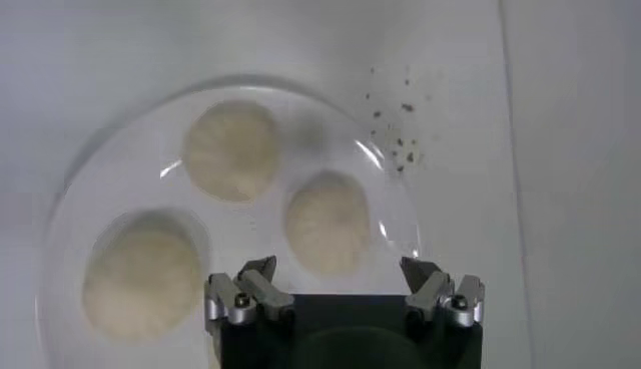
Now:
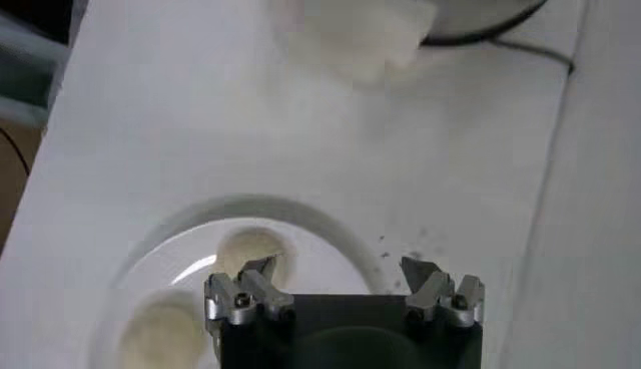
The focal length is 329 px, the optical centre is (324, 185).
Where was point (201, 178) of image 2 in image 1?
[132, 68]
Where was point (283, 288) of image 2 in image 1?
[278, 175]
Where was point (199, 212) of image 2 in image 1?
[142, 110]
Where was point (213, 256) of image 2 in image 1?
[179, 156]
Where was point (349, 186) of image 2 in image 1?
[314, 45]
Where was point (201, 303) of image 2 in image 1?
[182, 221]
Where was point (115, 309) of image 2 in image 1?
[63, 254]
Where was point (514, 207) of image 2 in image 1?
[483, 38]
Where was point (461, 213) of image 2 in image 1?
[437, 53]
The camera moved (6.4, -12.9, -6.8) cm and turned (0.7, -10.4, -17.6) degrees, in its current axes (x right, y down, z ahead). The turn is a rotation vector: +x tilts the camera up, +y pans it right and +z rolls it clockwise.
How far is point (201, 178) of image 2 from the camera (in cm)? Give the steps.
Same point in image 1: (132, 68)
Lens distortion: small
With the camera's turn undone = (132, 68) rotated by (-0.7, 10.4, 17.6) degrees = (244, 41)
Shift in y = 41 - 178 = -137 px
Pixels from centre = 41 - 185 = -144 px
Depth = (focal length * move down - pixels from centre * move ahead) / shift = (329 * (-12.9) - (-144) * (-6.8)) / (-137) = (-4244.1 - 979.2) / (-137) = -5223.3 / (-137) = 38.1 cm
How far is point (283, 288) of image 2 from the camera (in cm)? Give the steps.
Same point in image 1: (278, 175)
Lens distortion: small
With the camera's turn undone = (278, 175) rotated by (-0.7, 10.4, 17.6) degrees = (342, 175)
Shift in y = 175 - 288 = -113 px
Pixels from centre = 175 - 185 = -10 px
Depth = (focal length * move down - pixels from centre * move ahead) / shift = (329 * (-12.9) - (-10) * (-6.8)) / (-113) = (-4244.1 - 68) / (-113) = -4312.1 / (-113) = 38.2 cm
